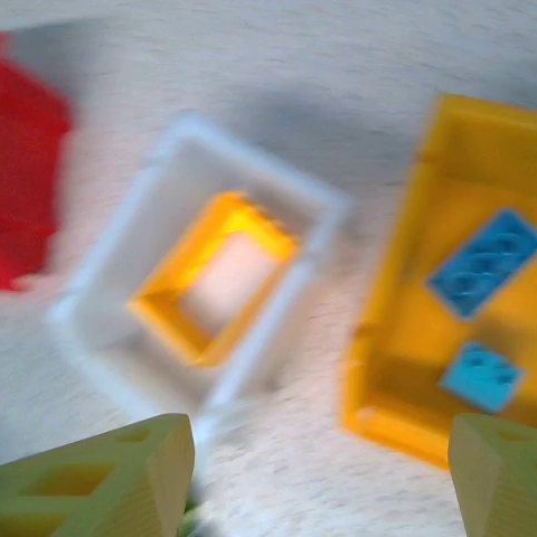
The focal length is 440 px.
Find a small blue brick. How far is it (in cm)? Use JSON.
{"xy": [480, 375], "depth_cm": 23.0}
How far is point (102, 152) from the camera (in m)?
0.36
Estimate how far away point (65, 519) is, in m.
0.06
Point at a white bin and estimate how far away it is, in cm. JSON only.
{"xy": [196, 162], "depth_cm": 26.7}
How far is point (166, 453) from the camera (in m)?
0.08
